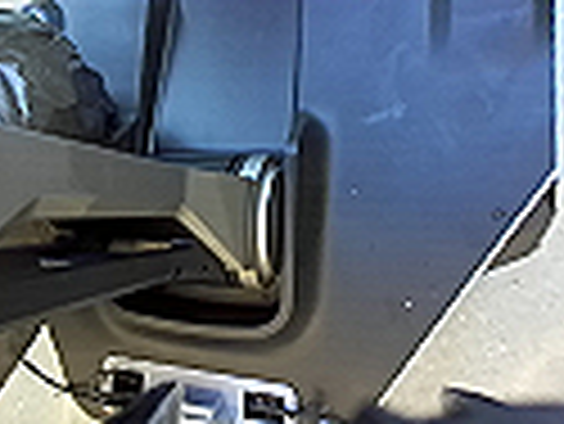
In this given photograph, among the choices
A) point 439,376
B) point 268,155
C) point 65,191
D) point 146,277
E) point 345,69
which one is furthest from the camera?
point 439,376

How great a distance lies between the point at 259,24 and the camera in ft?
1.534

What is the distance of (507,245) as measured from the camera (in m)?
0.366

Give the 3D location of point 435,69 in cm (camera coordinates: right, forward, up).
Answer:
(14.0, 38.2, 13.0)

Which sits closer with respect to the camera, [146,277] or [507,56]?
[146,277]

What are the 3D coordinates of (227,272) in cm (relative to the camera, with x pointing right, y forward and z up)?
(-4.3, 32.1, -4.8)

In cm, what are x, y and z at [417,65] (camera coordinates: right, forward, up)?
(12.5, 38.6, 13.6)

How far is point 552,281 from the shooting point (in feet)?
1.992

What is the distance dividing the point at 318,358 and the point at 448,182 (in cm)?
19.9

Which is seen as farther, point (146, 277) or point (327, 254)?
point (327, 254)

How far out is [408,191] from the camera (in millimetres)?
378

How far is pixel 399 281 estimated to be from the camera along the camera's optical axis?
0.373 metres

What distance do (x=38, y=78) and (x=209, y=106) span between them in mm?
203

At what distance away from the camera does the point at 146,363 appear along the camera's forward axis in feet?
1.452

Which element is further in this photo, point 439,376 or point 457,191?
point 439,376

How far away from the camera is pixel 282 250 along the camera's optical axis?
0.360 m

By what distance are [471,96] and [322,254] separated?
0.194 m

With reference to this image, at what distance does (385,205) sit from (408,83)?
11.6 centimetres

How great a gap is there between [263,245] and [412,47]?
235 mm

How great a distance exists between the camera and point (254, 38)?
18.35 inches

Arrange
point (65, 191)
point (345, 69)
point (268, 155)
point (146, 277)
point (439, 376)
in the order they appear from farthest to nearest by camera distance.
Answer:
point (439, 376), point (345, 69), point (268, 155), point (146, 277), point (65, 191)

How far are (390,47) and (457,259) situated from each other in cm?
20.6

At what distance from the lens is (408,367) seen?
36.7 centimetres
